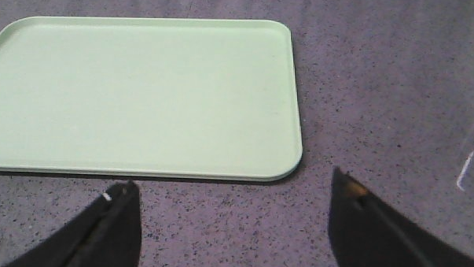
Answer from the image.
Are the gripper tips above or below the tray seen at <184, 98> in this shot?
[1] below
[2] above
[1]
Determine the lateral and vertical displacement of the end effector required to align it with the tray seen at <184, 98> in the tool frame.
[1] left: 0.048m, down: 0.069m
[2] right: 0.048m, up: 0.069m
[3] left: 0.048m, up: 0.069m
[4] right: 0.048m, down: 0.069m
[1]
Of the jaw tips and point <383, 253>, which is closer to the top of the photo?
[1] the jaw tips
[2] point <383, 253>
[1]
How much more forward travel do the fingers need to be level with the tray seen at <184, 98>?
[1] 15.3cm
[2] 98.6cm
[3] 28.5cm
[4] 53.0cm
[3]
